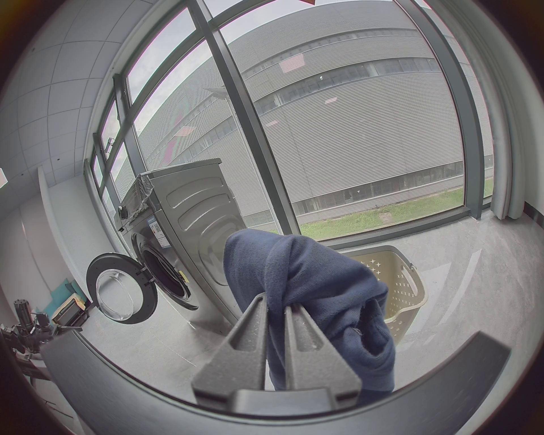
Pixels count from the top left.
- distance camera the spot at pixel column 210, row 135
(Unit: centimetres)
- From the lens, the spot at pixel column 210, row 135 is about 99.1 centimetres away.
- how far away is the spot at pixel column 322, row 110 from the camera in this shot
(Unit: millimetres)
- Looking through the camera, the spot at pixel column 322, row 110 is about 757 millimetres away.
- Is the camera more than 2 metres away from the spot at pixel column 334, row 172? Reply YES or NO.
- NO.
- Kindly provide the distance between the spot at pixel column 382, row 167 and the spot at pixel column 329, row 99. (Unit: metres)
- The real-world distance between the spot at pixel column 382, row 167 and the spot at pixel column 329, row 99 is approximately 0.543 metres.
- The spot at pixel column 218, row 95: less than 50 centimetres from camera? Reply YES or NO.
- NO.
